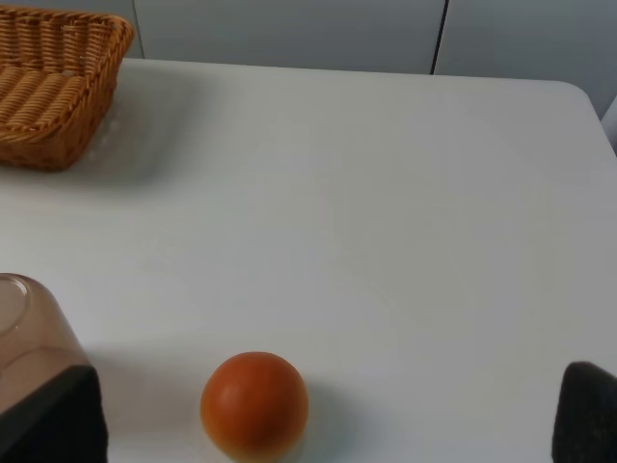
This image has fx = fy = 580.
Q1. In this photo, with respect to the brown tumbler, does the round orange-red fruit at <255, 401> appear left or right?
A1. right

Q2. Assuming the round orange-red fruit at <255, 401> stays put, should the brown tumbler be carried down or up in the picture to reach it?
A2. down

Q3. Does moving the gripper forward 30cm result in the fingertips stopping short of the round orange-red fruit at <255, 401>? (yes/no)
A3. no

